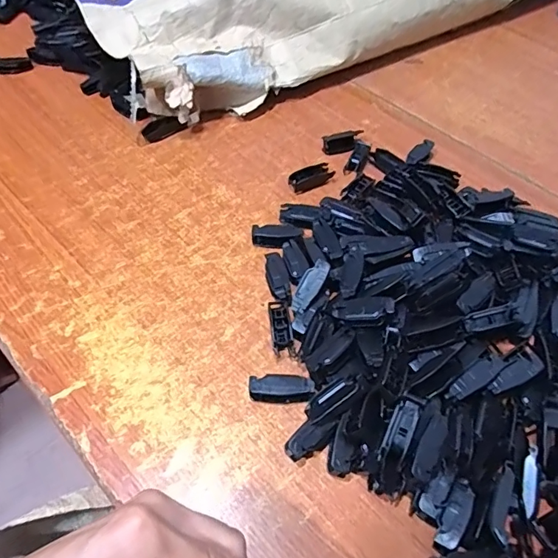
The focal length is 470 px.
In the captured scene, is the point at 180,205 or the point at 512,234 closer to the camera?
the point at 512,234

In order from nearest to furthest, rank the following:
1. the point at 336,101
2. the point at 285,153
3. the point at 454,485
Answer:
the point at 454,485, the point at 285,153, the point at 336,101

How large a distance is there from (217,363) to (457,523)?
20.0 centimetres

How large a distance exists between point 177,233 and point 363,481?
27.4cm

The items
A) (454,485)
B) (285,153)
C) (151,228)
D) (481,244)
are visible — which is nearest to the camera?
(454,485)

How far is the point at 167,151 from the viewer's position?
52.1 cm

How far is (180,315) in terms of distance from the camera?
399 mm

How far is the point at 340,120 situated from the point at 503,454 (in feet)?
1.315

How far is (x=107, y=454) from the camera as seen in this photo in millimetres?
330

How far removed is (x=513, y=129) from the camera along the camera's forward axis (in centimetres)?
56.3

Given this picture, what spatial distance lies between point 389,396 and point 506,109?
450 mm

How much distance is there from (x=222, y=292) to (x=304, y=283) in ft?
0.250

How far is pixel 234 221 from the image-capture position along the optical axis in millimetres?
464

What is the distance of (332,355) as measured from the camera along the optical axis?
1.150 feet

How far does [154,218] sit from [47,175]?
13.3cm

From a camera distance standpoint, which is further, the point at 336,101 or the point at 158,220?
the point at 336,101

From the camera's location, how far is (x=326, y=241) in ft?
1.412

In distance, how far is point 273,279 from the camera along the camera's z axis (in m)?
0.408

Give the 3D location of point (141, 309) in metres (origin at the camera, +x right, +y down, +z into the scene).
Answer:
(-0.118, 0.026, 0.402)

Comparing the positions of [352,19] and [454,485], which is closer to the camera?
[454,485]

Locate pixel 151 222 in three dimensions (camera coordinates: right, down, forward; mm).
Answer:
(-126, -55, 459)

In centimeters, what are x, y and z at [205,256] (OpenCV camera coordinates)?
(-6.9, -2.1, 43.6)

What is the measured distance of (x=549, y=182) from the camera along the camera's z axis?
1.695 ft
